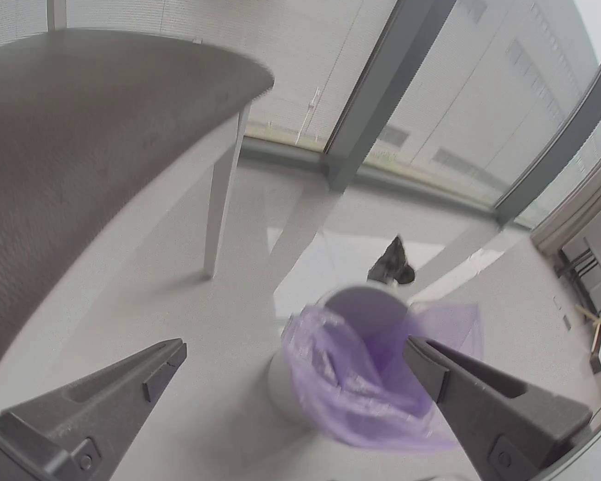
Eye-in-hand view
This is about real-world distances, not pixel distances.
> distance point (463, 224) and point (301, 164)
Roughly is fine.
Around 98 cm
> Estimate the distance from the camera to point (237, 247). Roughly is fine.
Around 58 cm
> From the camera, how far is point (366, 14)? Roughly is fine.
Around 50 cm
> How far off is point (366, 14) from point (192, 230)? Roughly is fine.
Around 78 cm
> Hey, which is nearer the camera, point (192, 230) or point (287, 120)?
Point (192, 230)
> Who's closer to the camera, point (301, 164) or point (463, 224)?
Point (301, 164)
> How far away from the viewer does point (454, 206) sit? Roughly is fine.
Around 121 cm
